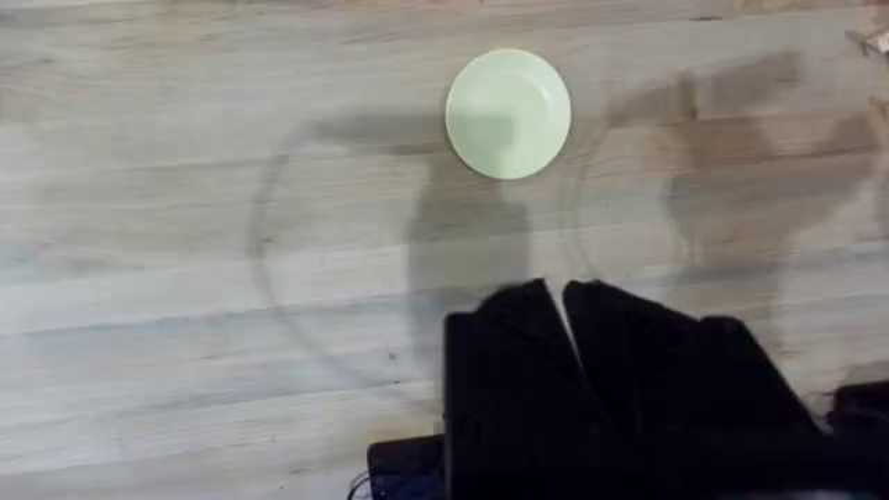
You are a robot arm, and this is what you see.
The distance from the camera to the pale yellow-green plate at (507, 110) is 46.3 cm.
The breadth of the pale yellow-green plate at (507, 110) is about 11.4 cm.
